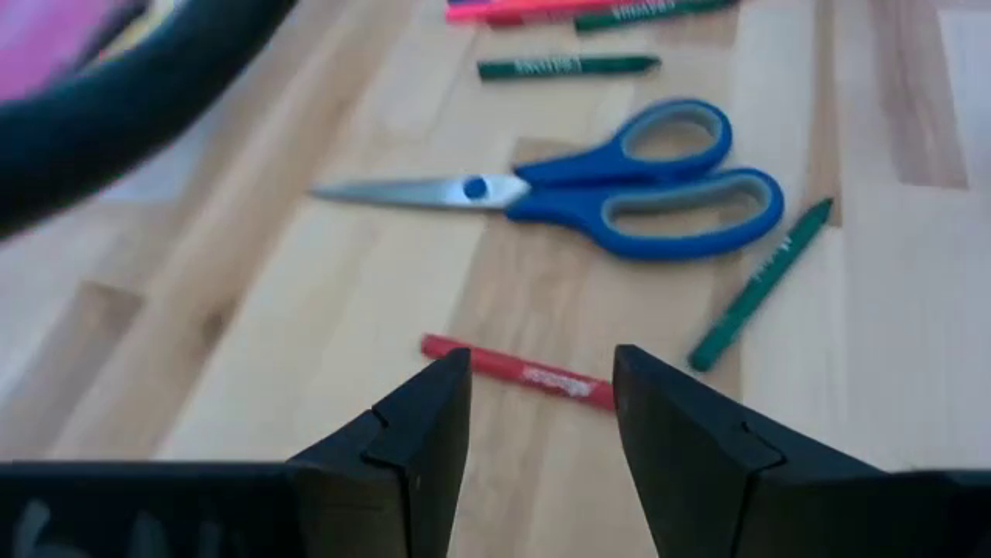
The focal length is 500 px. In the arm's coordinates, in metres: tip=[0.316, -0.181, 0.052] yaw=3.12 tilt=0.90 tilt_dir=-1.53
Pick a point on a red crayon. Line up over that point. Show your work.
Red crayon: at (519, 374)
Spot straight below the gripper: (544, 441)
Offset right in the picture ≈ -0.007 m
Offset up in the picture ≈ 0.022 m
Picture right, in the arm's axes = (cos(yaw), sin(yaw)) = (cos(3.12), sin(3.12)) = (-1.000, 0.022)
Picture up, in the arm's axes = (-sin(yaw), cos(yaw)) = (-0.022, -1.000)
Move = offset right × picture right + offset up × picture up = -0.007 × (-1.000, 0.022) + 0.022 × (-0.022, -1.000) = (0.007, -0.022) m
Goal = tip + move = (0.316, -0.181) + (0.007, -0.022) = (0.323, -0.203) m
Distance to move = √(0.007² + (-0.022)²) = 0.023 m
Lined up to begin with (within 0.02 m)? 0.023 ≥ 0.02, so no
